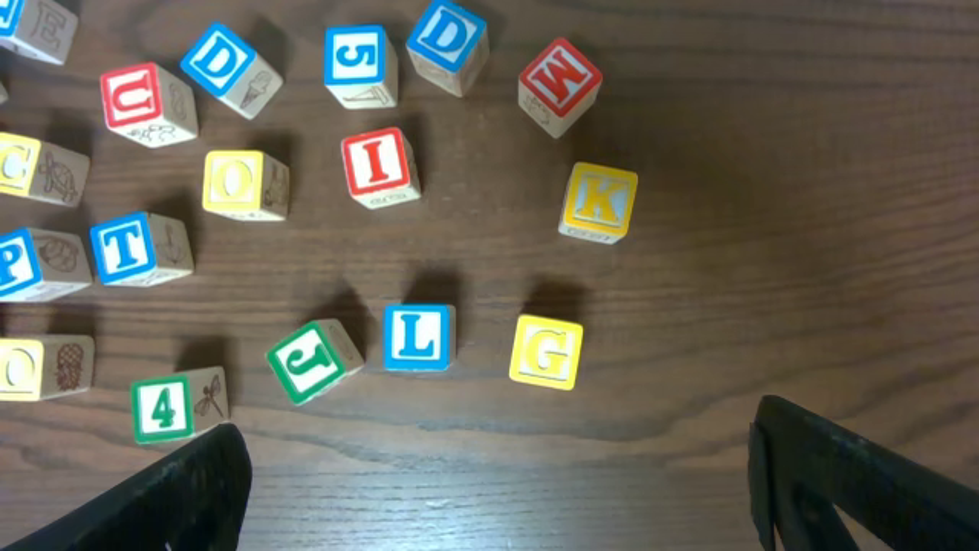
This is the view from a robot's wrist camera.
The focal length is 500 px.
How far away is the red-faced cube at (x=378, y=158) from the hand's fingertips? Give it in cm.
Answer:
Around 17.7 centimeters to the red-faced cube at (x=378, y=158).
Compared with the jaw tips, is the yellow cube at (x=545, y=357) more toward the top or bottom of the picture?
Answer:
The yellow cube at (x=545, y=357) is nearer the top of the picture than the jaw tips.
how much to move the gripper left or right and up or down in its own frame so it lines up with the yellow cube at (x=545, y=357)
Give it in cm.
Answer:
The gripper should go 2.7 centimeters right and 5.8 centimeters down.
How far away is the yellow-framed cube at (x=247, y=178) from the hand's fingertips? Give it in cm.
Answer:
Around 20.4 centimeters to the yellow-framed cube at (x=247, y=178).
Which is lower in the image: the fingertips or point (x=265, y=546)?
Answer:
Point (x=265, y=546) is lower in the image.
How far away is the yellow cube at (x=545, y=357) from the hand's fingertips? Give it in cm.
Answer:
Around 13.5 centimeters to the yellow cube at (x=545, y=357).
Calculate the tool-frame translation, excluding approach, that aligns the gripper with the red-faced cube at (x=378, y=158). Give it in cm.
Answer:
Shift 5.2 centimeters left and 2.2 centimeters up.
